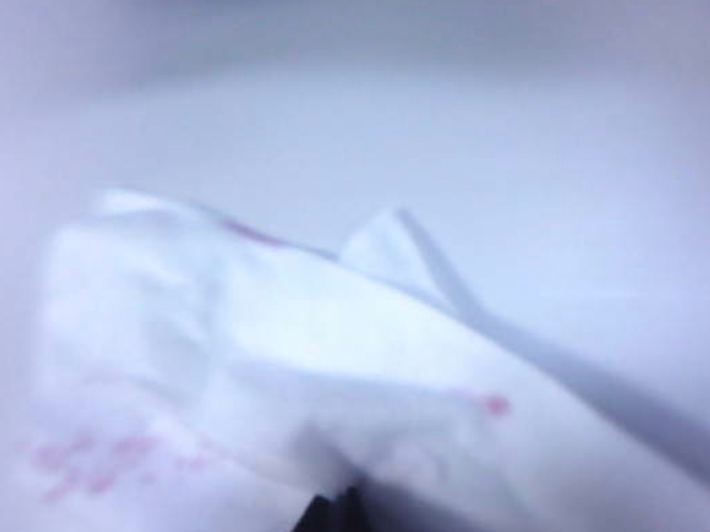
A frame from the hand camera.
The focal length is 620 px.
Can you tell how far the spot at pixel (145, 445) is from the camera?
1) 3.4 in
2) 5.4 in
2

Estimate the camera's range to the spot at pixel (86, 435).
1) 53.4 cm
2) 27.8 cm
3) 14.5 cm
3

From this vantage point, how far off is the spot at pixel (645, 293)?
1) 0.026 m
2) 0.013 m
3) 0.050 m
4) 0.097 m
4

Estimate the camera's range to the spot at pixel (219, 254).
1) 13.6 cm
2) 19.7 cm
1

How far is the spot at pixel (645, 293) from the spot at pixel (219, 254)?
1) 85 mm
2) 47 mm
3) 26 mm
1

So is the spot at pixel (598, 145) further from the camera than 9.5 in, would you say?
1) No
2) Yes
1

